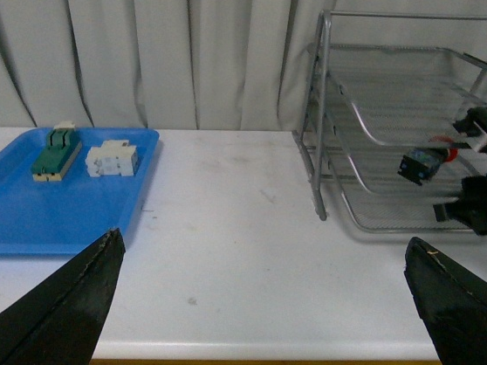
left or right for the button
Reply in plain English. Right, judging by the image.
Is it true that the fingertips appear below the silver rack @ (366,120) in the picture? Yes.
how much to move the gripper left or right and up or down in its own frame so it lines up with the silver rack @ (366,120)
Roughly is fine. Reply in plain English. The gripper should go 14 centimeters right and 8 centimeters down.
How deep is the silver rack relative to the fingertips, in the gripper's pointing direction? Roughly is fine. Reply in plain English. 27 centimeters in the pointing direction.
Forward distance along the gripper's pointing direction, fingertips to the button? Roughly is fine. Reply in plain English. Estimated 26 centimeters.
